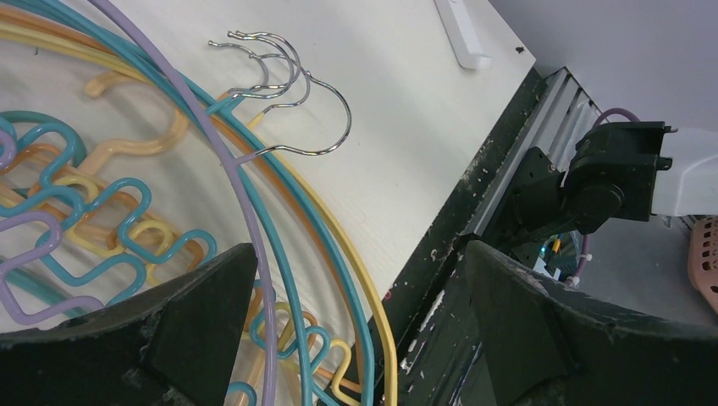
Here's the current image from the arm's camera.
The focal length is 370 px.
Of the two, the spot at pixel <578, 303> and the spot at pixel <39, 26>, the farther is the spot at pixel <39, 26>.
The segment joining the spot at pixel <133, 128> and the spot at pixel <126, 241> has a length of 93 mm.
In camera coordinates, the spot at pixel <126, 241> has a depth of 211 mm.
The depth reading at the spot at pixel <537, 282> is 98 mm.
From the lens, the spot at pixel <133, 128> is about 258 mm away.
